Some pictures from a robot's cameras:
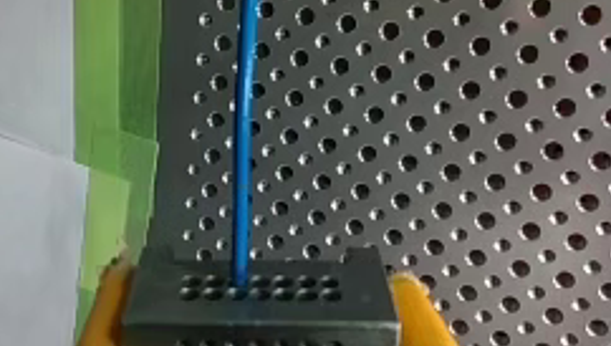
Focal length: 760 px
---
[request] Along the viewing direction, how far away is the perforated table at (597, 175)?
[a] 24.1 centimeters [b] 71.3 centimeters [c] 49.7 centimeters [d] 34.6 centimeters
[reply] d
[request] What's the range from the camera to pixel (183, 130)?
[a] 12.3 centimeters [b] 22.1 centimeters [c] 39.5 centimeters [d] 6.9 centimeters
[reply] c
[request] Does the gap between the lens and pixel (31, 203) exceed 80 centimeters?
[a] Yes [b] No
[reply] b
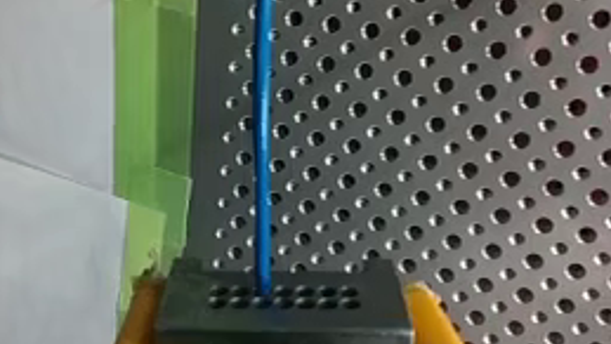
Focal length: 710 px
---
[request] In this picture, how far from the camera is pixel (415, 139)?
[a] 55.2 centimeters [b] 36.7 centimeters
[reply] b
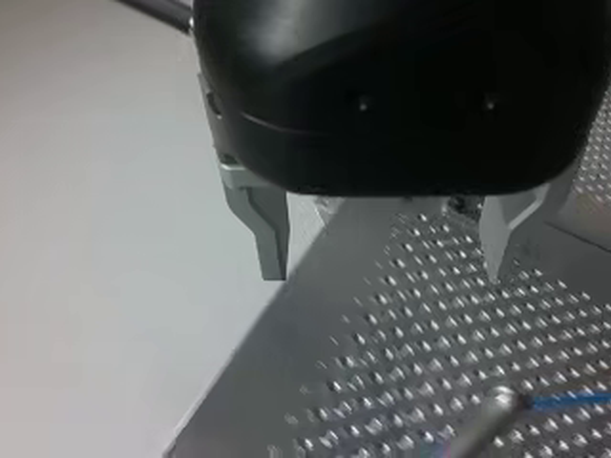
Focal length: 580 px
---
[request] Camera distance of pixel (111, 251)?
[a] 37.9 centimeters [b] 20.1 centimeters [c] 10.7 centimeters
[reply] a
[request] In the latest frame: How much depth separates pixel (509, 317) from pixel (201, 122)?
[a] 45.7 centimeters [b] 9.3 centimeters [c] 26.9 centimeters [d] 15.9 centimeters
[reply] b
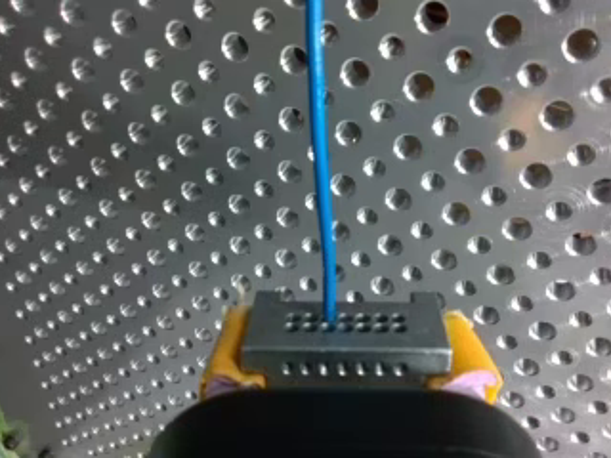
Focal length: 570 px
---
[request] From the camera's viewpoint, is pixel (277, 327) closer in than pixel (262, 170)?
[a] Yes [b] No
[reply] a
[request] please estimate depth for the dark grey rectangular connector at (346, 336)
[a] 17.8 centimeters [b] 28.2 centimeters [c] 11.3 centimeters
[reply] c
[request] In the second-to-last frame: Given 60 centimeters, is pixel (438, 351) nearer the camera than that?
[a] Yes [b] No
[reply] a
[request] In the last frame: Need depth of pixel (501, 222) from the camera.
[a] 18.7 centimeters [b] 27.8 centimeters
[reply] a
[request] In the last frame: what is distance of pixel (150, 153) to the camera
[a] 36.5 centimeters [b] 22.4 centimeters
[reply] b
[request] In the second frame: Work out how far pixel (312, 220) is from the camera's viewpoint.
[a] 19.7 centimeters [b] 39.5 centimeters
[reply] b
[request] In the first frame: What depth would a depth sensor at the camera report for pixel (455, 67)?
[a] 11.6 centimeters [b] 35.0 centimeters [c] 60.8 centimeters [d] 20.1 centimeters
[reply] b
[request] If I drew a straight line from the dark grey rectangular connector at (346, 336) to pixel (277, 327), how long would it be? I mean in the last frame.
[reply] 1.4 centimeters
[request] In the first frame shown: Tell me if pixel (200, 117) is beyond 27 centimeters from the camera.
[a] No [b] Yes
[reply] b
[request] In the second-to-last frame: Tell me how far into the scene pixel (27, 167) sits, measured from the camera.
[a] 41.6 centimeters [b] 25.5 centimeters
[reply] a
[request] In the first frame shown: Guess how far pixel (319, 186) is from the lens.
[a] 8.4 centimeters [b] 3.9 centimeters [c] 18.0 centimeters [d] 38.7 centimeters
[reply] d
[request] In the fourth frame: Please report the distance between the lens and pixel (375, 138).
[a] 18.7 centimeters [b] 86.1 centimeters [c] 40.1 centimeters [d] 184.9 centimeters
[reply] a
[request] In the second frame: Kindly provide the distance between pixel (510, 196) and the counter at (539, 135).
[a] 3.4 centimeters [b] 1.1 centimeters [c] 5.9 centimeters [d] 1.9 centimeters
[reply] a
